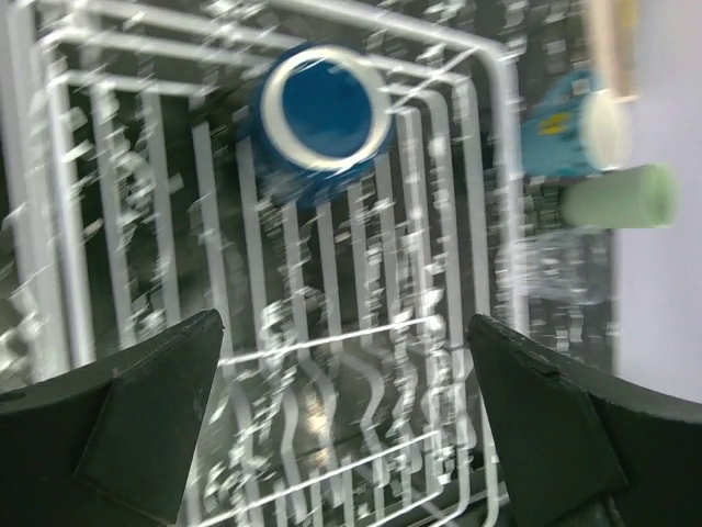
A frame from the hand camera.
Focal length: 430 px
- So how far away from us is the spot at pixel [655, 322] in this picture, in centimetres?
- I'd say 68.0 cm.
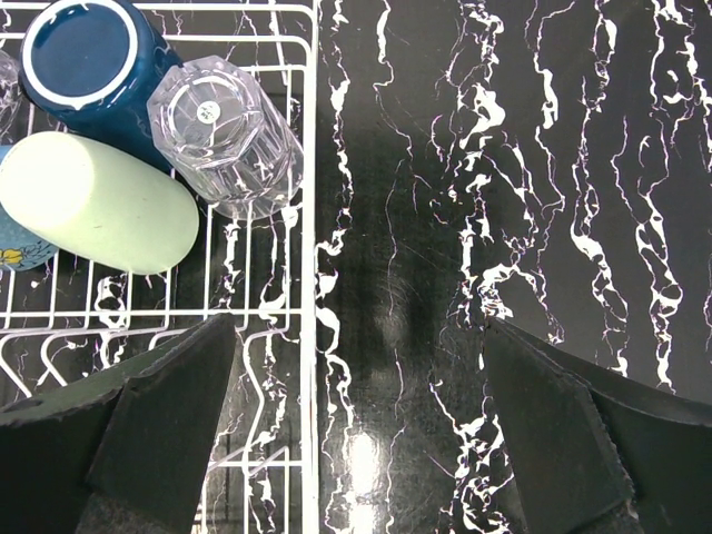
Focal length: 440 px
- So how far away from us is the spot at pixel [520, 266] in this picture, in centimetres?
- I'd say 35.3 cm.
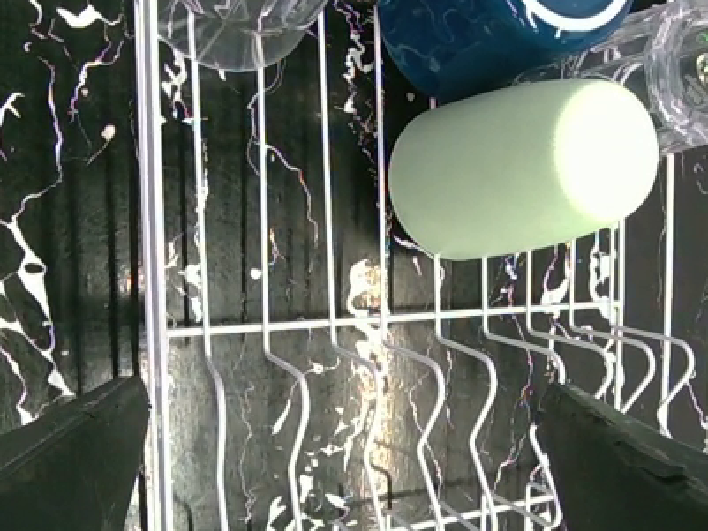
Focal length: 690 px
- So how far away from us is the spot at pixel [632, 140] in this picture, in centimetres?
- I'd say 26.1 cm.
